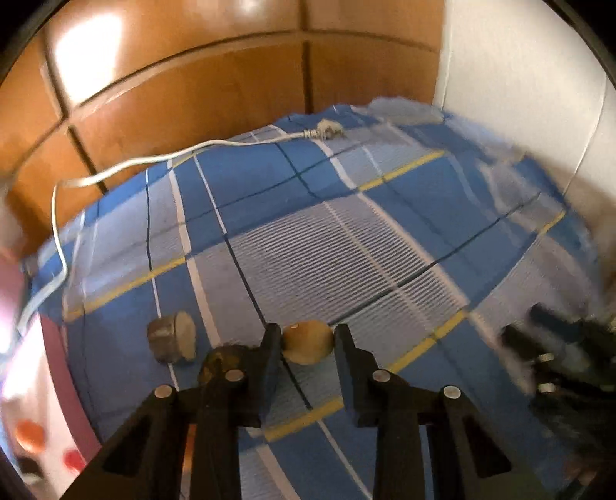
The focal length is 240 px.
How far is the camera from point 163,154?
287mm

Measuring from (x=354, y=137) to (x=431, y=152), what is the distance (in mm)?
111

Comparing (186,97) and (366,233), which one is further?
(186,97)

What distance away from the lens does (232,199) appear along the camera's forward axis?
0.224 m

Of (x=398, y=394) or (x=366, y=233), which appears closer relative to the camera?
(x=398, y=394)

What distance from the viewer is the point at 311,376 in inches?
5.16

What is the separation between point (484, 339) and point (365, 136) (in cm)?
29.5

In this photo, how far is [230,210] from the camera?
8.38 inches

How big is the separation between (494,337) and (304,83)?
1.411 ft

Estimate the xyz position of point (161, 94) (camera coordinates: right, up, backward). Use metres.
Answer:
(-0.202, 0.244, -0.218)

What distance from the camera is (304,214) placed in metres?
0.207

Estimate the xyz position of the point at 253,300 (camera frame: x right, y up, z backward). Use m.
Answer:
(-0.037, -0.023, -0.162)

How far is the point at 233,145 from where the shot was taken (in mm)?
256

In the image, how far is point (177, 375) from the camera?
13.0cm

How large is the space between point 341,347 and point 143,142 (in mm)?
374

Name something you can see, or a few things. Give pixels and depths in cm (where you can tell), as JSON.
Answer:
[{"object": "blue checked bedspread", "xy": [346, 246], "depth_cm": 18.6}, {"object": "white wall", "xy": [519, 76]}, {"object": "tan round fruit", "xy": [308, 342], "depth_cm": 12.0}, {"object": "darker fruit", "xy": [221, 360], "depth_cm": 11.8}, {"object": "plug", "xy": [327, 129], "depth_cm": 26.7}, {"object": "grey-brown halved fruit", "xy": [173, 338], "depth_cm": 11.8}]

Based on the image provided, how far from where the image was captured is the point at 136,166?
0.266 m

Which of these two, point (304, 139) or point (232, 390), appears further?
point (304, 139)
